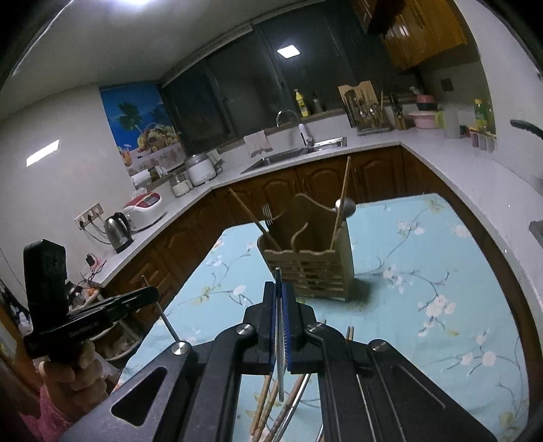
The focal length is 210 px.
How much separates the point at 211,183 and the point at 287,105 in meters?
1.012

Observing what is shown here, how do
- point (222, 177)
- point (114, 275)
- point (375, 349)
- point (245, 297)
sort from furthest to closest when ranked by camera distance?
point (222, 177) → point (114, 275) → point (245, 297) → point (375, 349)

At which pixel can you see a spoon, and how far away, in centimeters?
(345,206), 32.7 centimeters

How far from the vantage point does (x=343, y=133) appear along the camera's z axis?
154.6 cm

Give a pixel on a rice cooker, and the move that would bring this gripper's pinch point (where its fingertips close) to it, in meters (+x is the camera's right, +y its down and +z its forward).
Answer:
(144,207), offset (-0.851, -0.203, 1.025)

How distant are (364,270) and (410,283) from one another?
10.1 cm

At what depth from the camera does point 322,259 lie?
31.6 centimetres

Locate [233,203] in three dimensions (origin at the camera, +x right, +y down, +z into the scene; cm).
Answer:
(-33.4, -23.5, 163.9)

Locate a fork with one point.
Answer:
[267, 213]

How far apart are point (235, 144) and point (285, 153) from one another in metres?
0.568

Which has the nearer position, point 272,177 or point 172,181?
point 272,177

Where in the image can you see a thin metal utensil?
(280, 373)

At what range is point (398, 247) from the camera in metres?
0.406

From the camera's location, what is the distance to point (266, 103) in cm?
174.4

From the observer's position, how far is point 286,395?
234 mm

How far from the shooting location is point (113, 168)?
1.290 m

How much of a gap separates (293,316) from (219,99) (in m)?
2.347

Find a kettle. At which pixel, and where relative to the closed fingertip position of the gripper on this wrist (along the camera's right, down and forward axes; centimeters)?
(117, 231), offset (-96.8, -4.9, 87.8)

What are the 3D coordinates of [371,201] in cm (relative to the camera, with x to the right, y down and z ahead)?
(63.5, -21.5, 128.2)

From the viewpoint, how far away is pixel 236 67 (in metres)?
1.614

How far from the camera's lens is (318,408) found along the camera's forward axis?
7.97 inches

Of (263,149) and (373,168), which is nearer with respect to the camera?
(373,168)
